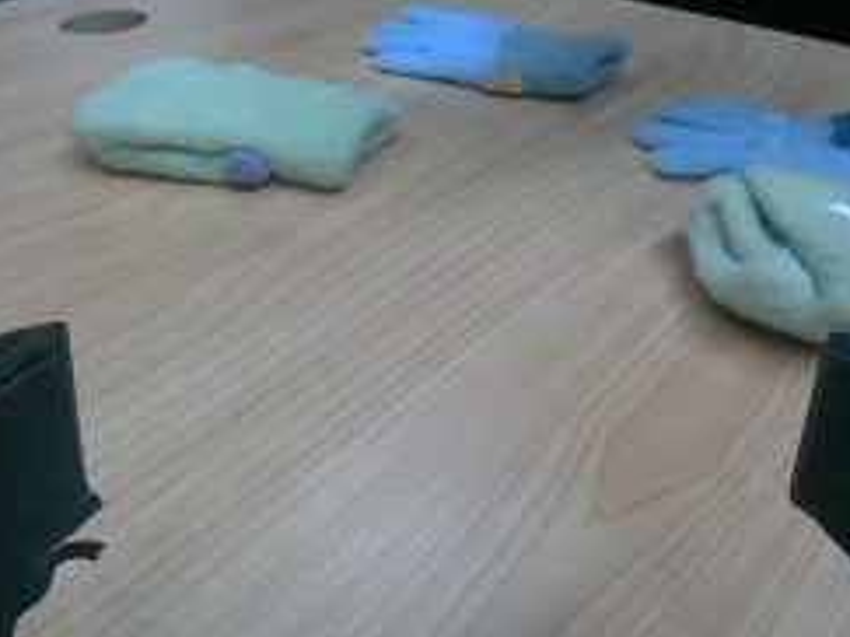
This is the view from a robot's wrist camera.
Q1. Which half of the photo would you search to find the green mitten, right or left?
A1. left

Q2. If the image were flipped so that left becomes right, which side of the green mitten would the blue glove be on, right or left?
A2. left

